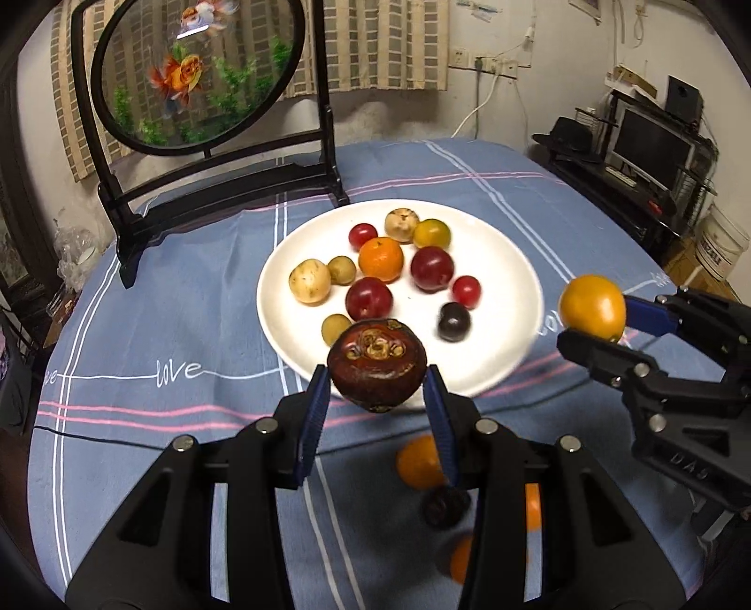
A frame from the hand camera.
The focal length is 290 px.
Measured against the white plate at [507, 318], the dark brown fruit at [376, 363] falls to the left in the image.
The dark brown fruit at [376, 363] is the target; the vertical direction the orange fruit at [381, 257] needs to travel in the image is down.
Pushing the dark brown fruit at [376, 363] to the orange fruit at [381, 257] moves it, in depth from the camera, farther
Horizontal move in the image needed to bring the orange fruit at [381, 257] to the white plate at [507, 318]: right.
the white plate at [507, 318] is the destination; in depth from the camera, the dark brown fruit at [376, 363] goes farther
